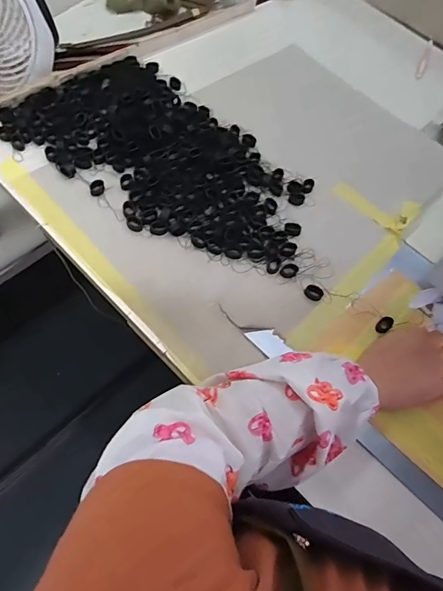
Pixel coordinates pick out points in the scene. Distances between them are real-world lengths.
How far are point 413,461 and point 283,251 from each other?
0.851 feet

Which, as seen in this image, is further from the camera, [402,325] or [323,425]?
[402,325]

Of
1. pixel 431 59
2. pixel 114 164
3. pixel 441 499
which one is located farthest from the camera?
pixel 431 59

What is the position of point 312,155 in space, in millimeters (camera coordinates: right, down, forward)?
(157, -242, 731)

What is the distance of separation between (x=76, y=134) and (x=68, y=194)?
98mm

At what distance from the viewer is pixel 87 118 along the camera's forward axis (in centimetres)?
56.1

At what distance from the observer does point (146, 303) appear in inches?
18.03

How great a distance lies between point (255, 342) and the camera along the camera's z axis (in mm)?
453

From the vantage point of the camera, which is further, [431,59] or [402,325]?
[431,59]

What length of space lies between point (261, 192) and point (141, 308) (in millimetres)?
226

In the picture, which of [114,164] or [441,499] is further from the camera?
[114,164]

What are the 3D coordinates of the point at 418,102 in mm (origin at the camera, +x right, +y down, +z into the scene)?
(361, -354, 775)

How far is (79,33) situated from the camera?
792 mm

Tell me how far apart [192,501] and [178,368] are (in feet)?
0.680

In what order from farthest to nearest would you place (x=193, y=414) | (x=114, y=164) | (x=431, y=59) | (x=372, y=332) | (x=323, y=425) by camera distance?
(x=431, y=59), (x=114, y=164), (x=372, y=332), (x=323, y=425), (x=193, y=414)

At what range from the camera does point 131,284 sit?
0.464 m

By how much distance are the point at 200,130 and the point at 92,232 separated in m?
0.214

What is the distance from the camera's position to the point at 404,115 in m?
0.820

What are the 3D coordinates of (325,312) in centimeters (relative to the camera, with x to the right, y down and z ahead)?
(11.9, 2.0, 48.4)

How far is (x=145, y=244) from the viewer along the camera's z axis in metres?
0.490

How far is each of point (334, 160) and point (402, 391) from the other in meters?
0.423

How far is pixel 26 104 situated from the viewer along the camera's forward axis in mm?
561

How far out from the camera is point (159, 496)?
0.221m
